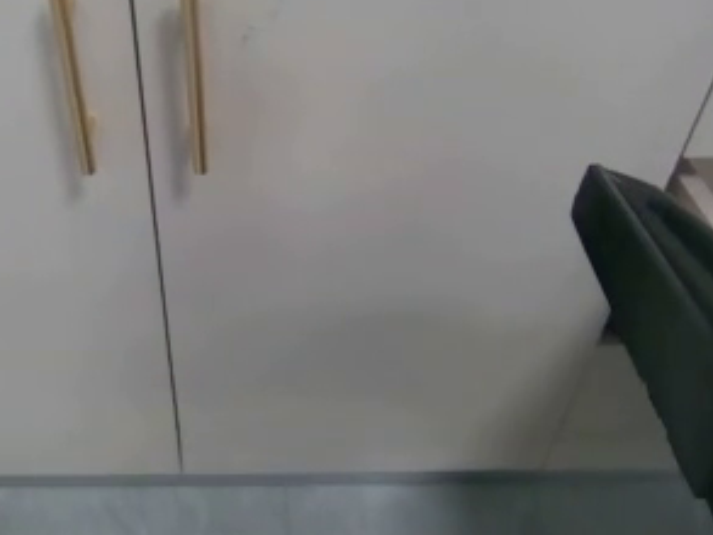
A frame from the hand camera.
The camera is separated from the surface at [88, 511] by 94 cm.
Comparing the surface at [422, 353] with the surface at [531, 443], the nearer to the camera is the surface at [422, 353].
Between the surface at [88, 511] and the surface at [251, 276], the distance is 47 cm.
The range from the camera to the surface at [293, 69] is 52 cm.
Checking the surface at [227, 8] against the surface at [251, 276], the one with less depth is the surface at [227, 8].
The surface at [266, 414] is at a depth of 80 cm.
